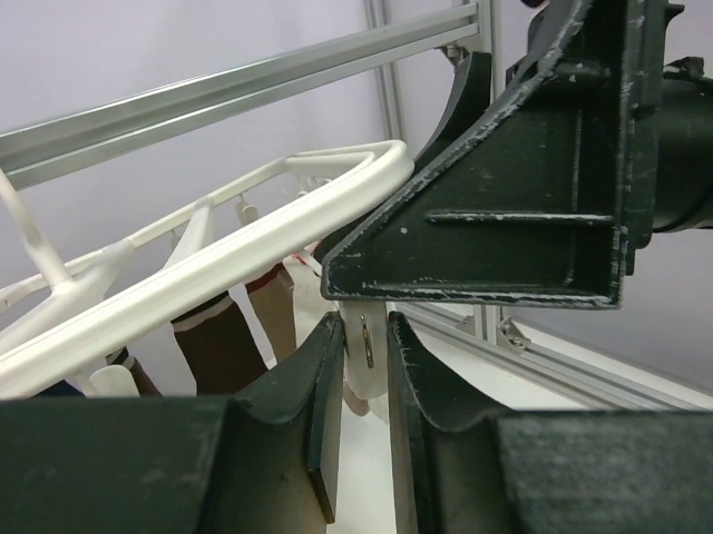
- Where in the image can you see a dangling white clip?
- column 369, row 384
